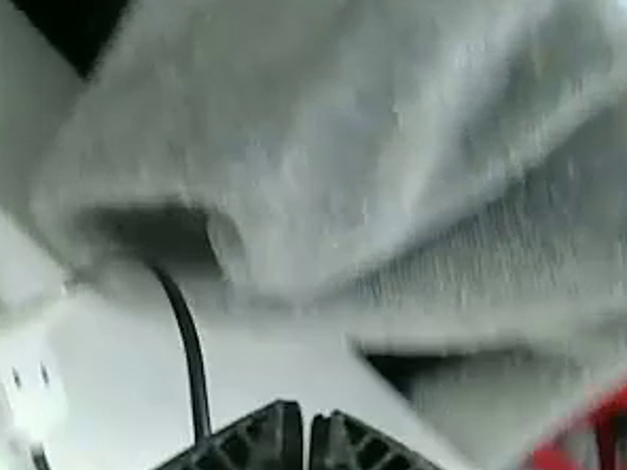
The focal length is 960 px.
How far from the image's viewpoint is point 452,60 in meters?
0.320

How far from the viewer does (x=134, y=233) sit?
17.13 inches

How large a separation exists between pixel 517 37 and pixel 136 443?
23.6 cm

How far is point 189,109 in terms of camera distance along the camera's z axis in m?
0.351

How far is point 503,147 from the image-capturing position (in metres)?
0.334

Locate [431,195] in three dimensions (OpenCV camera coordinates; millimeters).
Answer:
(43, -14, 351)

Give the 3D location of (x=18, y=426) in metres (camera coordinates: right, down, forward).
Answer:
(-0.115, 0.075, 0.375)

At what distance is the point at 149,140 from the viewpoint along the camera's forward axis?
36.3 centimetres

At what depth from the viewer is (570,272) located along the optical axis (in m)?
0.363

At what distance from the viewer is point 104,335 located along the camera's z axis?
44.5cm

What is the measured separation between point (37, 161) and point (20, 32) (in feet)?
0.294

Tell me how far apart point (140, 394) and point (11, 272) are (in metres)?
0.080

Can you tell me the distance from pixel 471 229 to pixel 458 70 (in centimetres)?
7.5

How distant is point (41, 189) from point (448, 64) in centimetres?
18.4

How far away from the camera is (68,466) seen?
0.392 metres

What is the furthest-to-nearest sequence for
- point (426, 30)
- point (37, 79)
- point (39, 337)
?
point (37, 79), point (39, 337), point (426, 30)

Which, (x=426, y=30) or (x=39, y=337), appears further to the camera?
(x=39, y=337)

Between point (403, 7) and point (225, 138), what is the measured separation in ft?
0.254

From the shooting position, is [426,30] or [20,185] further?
[20,185]

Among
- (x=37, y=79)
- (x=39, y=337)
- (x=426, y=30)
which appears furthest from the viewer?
(x=37, y=79)

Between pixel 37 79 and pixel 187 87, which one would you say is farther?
pixel 37 79

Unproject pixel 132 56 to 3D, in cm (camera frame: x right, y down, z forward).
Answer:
(-6.8, -6.7, 36.7)

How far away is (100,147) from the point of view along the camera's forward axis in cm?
37.6
